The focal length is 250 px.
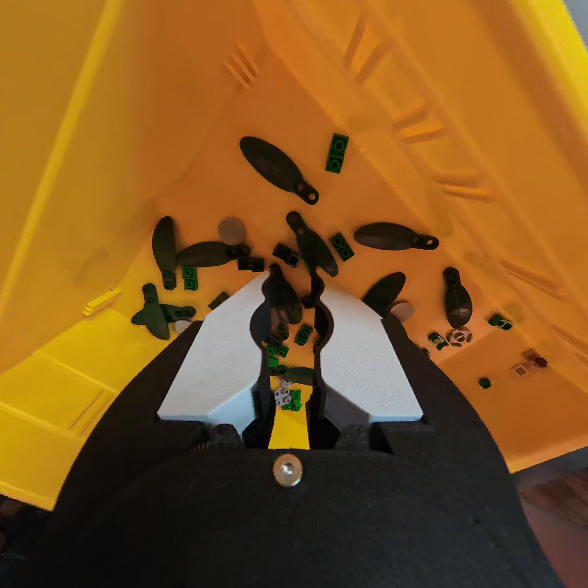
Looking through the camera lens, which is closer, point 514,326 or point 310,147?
point 310,147

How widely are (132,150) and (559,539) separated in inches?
15.97

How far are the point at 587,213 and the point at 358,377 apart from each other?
6.2 cm

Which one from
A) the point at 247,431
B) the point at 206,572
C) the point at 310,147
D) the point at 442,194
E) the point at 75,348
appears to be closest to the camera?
the point at 206,572

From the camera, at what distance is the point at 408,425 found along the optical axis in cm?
6.2

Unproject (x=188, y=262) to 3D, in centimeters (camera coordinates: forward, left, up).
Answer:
(15.7, 6.5, 1.9)

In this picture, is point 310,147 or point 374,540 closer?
point 374,540

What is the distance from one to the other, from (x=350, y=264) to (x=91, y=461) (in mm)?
140

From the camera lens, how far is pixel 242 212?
0.145m

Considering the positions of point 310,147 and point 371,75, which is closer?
point 371,75

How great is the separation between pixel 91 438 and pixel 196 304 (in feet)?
0.399

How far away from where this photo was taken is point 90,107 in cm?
6.5

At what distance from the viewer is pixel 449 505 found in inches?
1.77

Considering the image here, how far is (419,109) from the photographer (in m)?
0.065

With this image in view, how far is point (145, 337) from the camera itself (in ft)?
0.606

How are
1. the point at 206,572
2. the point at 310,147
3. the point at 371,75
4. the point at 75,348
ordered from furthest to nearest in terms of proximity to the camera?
the point at 75,348 → the point at 310,147 → the point at 371,75 → the point at 206,572

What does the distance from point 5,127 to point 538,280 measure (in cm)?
15.4

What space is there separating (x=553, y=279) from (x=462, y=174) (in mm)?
46

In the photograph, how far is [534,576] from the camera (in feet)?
0.133

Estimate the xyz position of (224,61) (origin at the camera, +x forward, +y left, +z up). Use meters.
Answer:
(0.095, 0.026, 0.087)

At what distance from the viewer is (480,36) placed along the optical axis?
0.040 metres

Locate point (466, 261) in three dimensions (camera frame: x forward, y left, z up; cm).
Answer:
(14.0, -9.6, 1.8)

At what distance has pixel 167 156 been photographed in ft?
0.364
